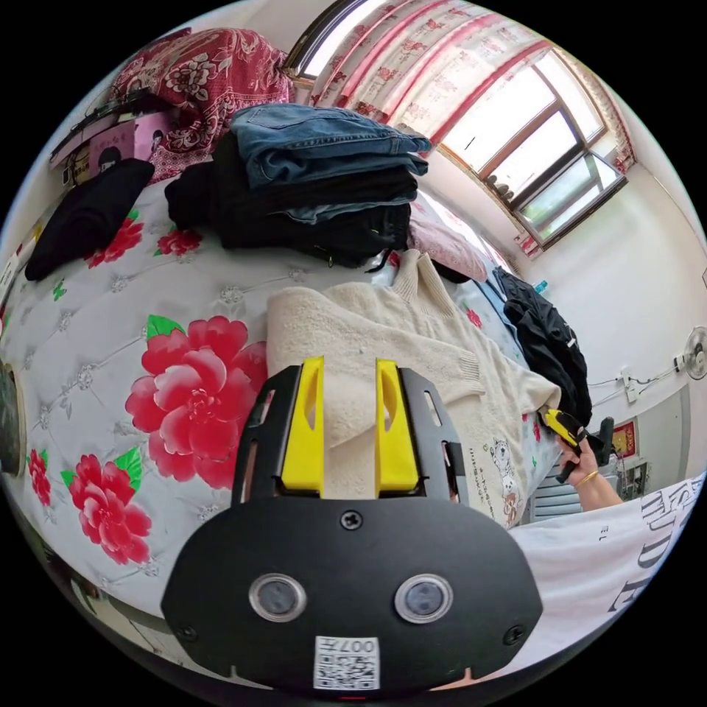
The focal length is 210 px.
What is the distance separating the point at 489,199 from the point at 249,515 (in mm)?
2304

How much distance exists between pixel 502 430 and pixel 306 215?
23.35 inches

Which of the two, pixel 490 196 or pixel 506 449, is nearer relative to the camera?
pixel 506 449

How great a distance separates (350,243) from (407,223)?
187 mm

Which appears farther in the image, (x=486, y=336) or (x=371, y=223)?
(x=486, y=336)

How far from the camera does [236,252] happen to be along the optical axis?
283 mm

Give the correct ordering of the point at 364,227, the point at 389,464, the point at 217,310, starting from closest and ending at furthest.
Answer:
the point at 389,464, the point at 217,310, the point at 364,227

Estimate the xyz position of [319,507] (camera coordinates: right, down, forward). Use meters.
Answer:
(-0.010, 0.042, 0.048)

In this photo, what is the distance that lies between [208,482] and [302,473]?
18.9 centimetres

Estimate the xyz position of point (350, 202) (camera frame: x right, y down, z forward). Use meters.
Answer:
(-0.009, -0.248, 0.275)

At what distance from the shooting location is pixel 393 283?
412 millimetres

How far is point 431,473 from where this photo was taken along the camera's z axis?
6.3 centimetres

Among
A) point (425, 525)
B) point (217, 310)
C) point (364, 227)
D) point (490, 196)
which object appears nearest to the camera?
point (425, 525)

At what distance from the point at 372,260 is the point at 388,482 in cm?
46.5

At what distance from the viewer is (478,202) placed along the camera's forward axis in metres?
1.363

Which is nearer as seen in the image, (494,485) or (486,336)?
(494,485)

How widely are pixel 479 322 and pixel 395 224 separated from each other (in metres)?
0.418

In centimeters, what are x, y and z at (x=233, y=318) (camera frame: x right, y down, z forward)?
(-16.3, -5.3, 24.2)

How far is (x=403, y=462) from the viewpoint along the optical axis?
68 millimetres

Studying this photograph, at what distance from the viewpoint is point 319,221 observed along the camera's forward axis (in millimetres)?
280

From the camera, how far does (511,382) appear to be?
508 millimetres

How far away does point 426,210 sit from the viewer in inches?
37.61

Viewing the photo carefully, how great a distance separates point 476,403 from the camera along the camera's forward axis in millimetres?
403
